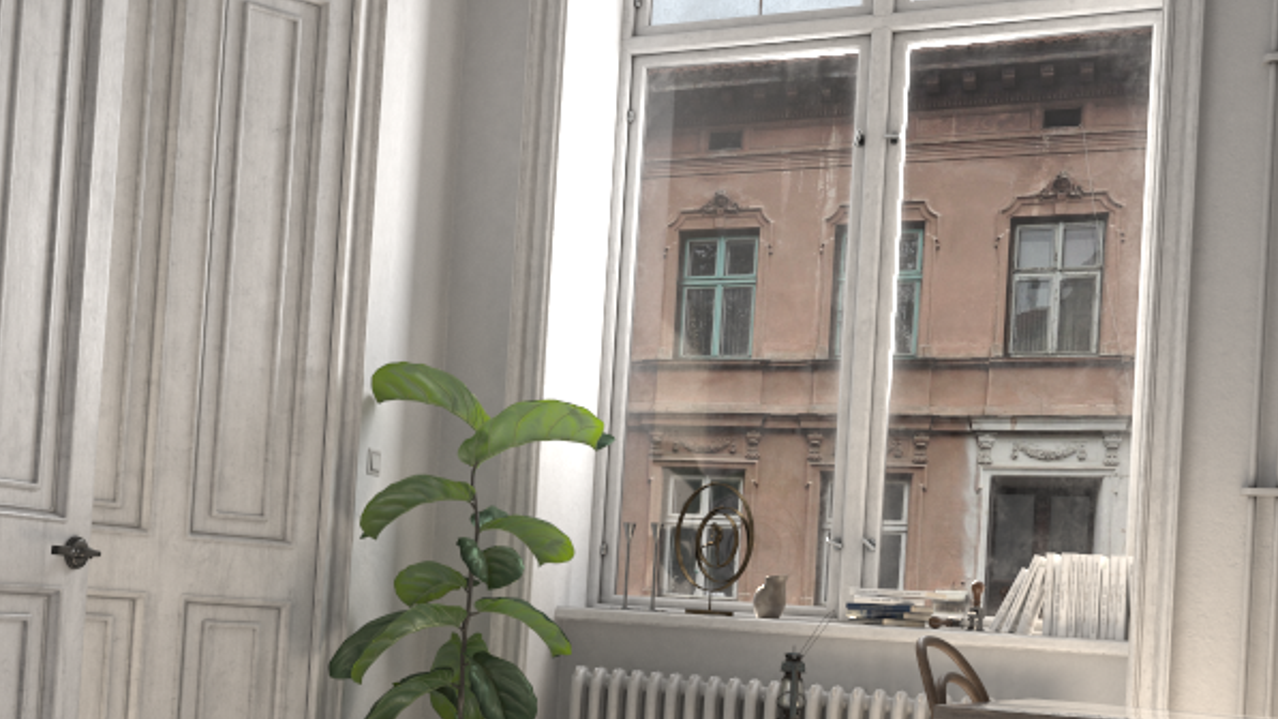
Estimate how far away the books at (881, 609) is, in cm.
582.2
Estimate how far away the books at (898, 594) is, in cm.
582.1
